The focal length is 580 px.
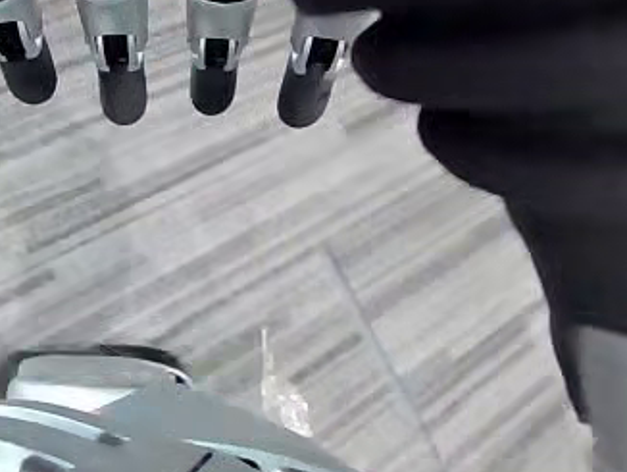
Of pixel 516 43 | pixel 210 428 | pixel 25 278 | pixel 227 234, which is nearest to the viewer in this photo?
pixel 516 43

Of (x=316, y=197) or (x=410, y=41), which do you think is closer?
(x=410, y=41)

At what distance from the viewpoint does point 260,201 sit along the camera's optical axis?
2.523 ft

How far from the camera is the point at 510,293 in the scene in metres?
0.972

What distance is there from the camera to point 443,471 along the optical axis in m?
0.860

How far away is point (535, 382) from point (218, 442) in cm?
89.3

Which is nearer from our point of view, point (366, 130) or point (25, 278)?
point (25, 278)

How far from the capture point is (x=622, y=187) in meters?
0.091

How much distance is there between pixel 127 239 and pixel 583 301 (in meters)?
0.616

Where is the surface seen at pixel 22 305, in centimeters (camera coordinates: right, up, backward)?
(-31.8, -7.7, -60.7)

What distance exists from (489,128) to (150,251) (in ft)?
2.109

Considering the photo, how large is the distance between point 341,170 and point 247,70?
0.196 m

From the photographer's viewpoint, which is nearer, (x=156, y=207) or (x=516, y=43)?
(x=516, y=43)

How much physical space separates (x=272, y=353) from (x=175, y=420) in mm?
581

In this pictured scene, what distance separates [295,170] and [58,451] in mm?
674

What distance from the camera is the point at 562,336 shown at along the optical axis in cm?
13.3

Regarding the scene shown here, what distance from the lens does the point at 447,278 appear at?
35.89 inches

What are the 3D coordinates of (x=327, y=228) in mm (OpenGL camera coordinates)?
(17, 11, -817)

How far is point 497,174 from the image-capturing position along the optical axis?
90mm

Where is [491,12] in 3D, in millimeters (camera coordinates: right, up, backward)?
(18, 24, -62)

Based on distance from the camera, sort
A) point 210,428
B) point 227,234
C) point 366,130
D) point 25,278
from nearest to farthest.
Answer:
1. point 210,428
2. point 25,278
3. point 227,234
4. point 366,130

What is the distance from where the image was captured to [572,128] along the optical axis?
0.293 ft

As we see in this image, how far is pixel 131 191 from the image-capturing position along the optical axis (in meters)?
0.681
